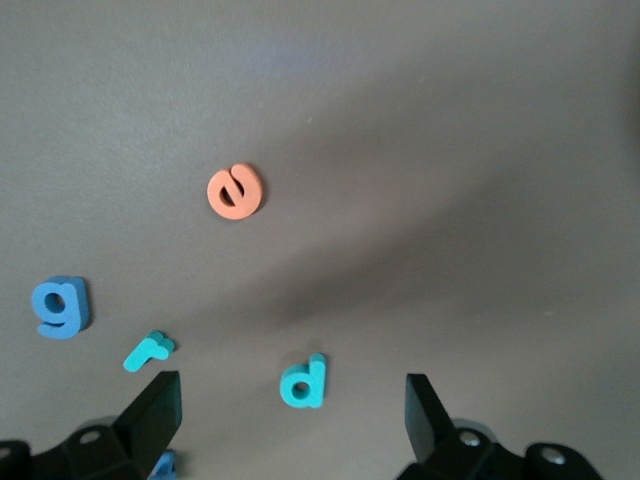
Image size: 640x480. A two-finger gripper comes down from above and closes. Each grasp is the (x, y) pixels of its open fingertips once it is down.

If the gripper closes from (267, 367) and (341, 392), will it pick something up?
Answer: Yes

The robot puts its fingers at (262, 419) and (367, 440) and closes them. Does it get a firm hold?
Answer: No

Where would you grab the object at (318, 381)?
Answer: [[263, 376], [341, 379]]

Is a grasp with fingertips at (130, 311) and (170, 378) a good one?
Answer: Yes

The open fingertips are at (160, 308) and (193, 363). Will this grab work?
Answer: No

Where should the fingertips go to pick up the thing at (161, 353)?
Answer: [[132, 319], [165, 373]]

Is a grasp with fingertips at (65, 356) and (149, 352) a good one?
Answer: No

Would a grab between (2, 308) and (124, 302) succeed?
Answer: Yes

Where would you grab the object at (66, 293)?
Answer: [[19, 304], [108, 305]]

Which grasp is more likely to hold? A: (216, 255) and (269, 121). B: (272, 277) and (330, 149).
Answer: A

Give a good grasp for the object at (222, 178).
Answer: [[202, 154], [269, 226]]

